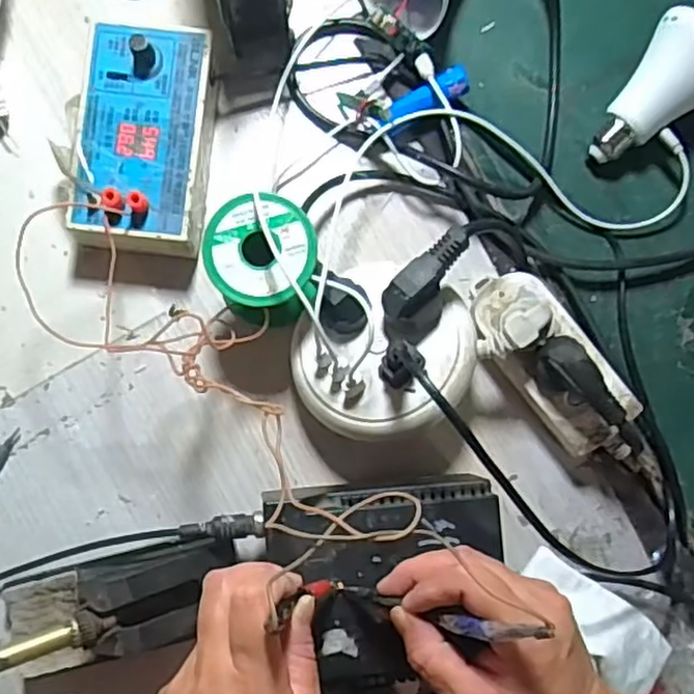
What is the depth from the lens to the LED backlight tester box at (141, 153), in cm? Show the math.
Edge pixels: (159, 27), (135, 251)
Real size parallel to the image plane ≈ 14.9 cm
Apparent size = √((159 − 135)² + (251 − 27)²) = 225 px
Focal length ≈ 690 px
Depth = focal length × real size / apparent size = 690 × 14.9 / 225 = 45.7 cm
